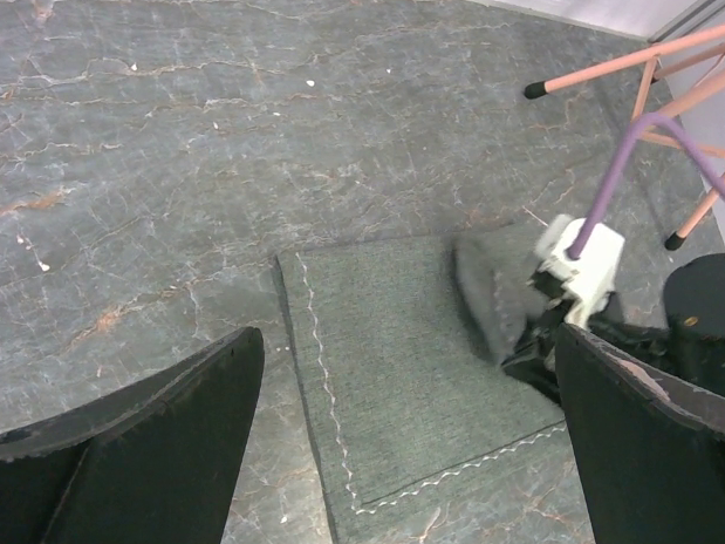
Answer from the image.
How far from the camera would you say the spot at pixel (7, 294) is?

14.6 in

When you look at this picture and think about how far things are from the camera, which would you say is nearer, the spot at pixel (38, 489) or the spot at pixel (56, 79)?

the spot at pixel (38, 489)

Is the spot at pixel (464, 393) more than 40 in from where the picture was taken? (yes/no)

no

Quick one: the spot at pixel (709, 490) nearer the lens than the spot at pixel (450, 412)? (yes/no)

yes

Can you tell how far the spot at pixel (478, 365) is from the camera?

19.7 in

